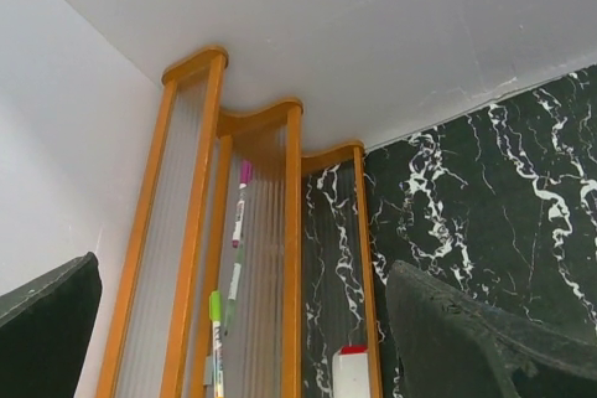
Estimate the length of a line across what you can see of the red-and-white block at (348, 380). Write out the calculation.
Physical size ≈ 4.4 cm
Opposite edges: (333, 381), (368, 379)
Apparent size = √((368 − 333)² + (381 − 379)²) = 35 px
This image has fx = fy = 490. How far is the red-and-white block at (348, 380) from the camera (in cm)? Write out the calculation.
Distance from the camera = focal length × physical size / apparent size = 490 × 4.4 / 35 = 61.6 cm
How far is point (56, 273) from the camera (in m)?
0.124
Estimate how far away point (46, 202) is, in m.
0.484
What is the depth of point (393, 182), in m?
0.737
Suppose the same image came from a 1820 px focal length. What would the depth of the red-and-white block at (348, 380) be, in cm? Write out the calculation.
Distance from the camera = focal length × physical size / apparent size = 1820 × 4.4 / 35 = 228.8 cm
